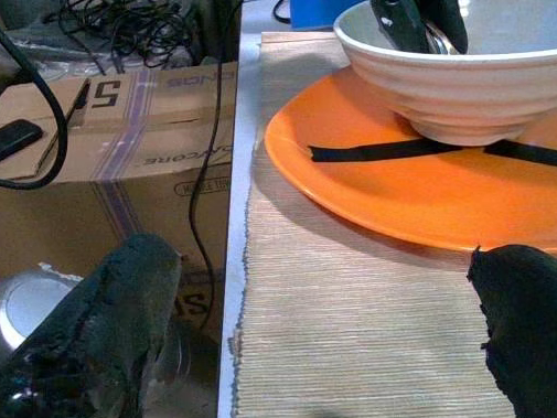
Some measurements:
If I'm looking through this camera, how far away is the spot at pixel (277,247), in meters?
approx. 0.213m
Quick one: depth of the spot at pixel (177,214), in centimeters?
approx. 63.4cm
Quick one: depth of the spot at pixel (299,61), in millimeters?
approx. 385mm
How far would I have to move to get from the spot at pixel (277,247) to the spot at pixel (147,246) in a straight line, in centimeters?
approx. 12.5cm
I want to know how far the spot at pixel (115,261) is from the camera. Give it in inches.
approx. 3.2in
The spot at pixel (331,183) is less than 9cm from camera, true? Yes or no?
no
